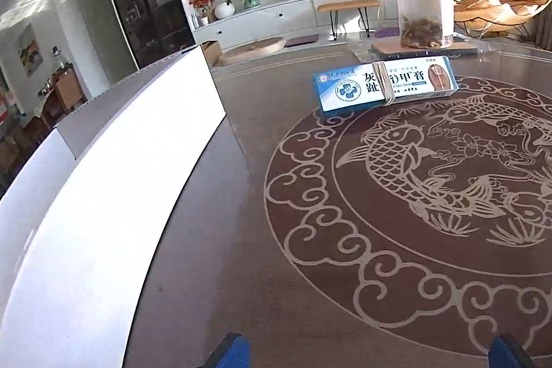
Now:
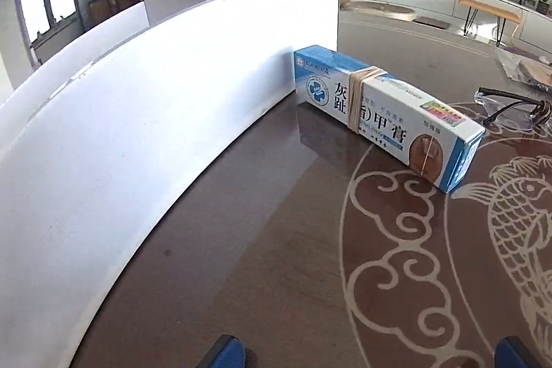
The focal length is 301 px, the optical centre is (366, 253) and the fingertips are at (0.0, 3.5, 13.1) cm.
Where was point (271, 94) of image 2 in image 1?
[190, 160]
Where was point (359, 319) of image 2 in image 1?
[299, 263]
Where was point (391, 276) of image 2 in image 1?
[310, 230]
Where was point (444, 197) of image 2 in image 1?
[331, 169]
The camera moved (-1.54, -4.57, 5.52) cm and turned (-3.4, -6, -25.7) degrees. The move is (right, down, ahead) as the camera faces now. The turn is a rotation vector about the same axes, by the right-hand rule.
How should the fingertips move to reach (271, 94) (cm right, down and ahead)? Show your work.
Match in image 1: (190, 160)
Lens distortion: too large to triangulate
Depth ≈ 19.1 cm
Right of the camera ≈ -7.0 cm
Down from the camera ≈ -11.6 cm
From the fingertips = (right, down, depth) - fingertips = (-7.0, -11.6, 19.1) - (0.0, 3.5, 13.1) = (-7.0, -15.1, 6.0) cm
Between the fingers? no
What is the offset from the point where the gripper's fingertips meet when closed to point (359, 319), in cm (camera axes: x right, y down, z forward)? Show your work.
Match in image 1: (299, 263)
Lens distortion: small
Corrected for the turn = (299, 263) rotated by (3.4, 6, 25.7) degrees = (336, 223)
Disparity in y = 223 - 319 = -96 px
Pixels from centre = 223 - 253 = -30 px
Depth = (focal length × move down - pixels from centre × move ahead) / disparity = (301 × (-4.57) - (-30) × 5.52) / (-96) = (-1375.57 - (-165.6)) / (-96) = -1209.97 / (-96) = 12.6 cm
Right of the camera = (x - centre x) × depth / focal length = (359 - 366) × 12.6 / 301 = -0.3 cm
Down from the camera = (y - centre y) × depth / focal length = (319 - 253) × 12.6 / 301 = 2.8 cm
From the fingertips = (right, down, depth) - fingertips = (-0.3, 2.8, 12.6) - (0.0, 3.5, 13.1) = (-0.3, -0.7, -0.5) cm
Between the fingers? yes
